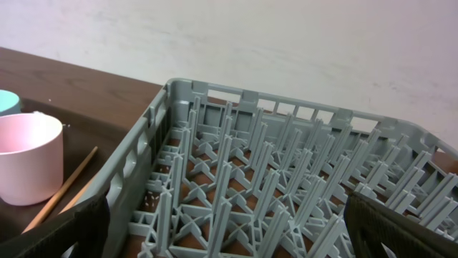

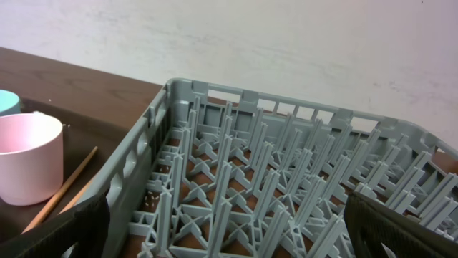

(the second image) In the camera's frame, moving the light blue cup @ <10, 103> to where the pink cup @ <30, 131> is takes 1.4 in to the right, 1.3 in down and 0.5 in back.
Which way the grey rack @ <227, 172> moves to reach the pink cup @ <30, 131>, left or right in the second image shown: left.
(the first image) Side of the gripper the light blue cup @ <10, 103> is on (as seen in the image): left
